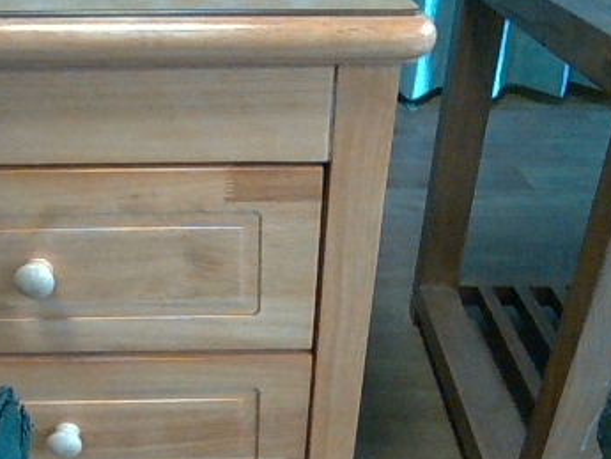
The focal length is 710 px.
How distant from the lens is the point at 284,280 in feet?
1.57

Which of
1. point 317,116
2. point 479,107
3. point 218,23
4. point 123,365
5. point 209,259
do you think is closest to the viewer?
point 218,23

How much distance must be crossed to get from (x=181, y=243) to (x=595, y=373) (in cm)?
30.2

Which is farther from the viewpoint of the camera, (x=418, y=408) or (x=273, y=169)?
(x=418, y=408)

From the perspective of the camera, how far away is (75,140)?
0.41m

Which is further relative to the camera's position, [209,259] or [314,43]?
[209,259]

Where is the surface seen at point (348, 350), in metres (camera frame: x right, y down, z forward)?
(0.030, 0.087, 0.513)

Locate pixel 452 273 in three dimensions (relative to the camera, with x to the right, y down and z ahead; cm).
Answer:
(18.7, 5.7, 92.6)

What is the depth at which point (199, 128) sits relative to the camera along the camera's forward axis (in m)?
0.41

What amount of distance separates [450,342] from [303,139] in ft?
1.60

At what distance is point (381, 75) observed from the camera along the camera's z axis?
1.348 ft

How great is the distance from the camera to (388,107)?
0.42 metres

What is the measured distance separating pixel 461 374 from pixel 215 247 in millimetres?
435

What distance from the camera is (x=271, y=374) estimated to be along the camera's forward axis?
51.8 centimetres

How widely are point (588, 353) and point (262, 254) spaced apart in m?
0.23

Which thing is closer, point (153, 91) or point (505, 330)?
point (153, 91)

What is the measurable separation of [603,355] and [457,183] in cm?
38.6

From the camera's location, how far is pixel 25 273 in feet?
1.42

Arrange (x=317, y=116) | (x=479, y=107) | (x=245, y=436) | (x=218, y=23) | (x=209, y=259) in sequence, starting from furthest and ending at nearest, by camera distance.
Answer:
(x=479, y=107)
(x=245, y=436)
(x=209, y=259)
(x=317, y=116)
(x=218, y=23)

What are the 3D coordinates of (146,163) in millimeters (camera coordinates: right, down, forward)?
(-97, -40, 425)

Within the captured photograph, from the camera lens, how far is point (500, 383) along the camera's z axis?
31.06 inches

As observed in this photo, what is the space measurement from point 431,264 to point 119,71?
60.4cm

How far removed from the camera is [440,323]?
0.87 meters
